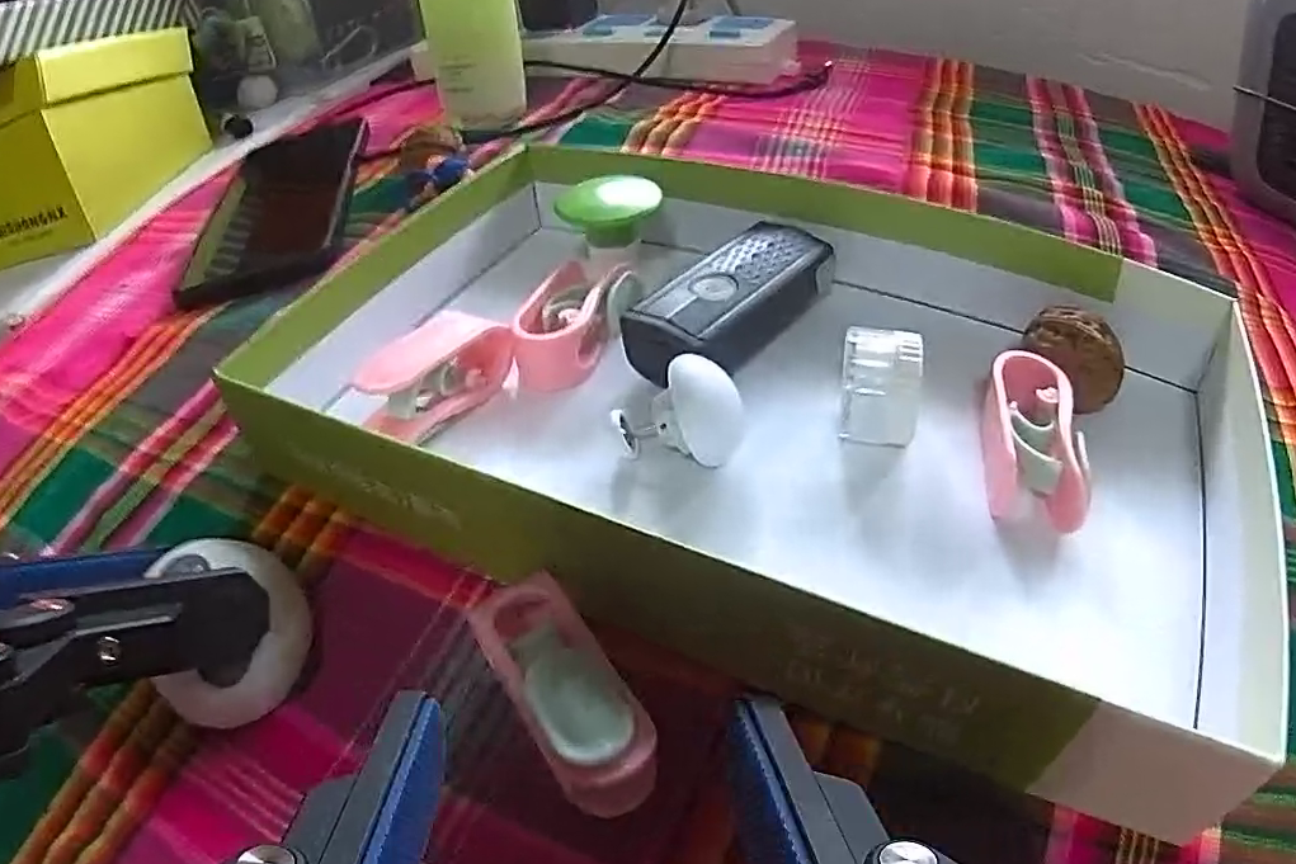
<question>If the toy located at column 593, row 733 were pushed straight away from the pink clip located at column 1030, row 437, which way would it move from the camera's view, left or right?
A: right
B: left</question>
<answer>B</answer>
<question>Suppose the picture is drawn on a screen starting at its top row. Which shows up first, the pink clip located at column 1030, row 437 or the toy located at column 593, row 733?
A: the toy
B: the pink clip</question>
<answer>B</answer>
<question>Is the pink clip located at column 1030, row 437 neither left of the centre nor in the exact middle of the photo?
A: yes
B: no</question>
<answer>A</answer>
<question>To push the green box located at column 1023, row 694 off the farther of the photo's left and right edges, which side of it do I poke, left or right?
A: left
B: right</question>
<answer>B</answer>
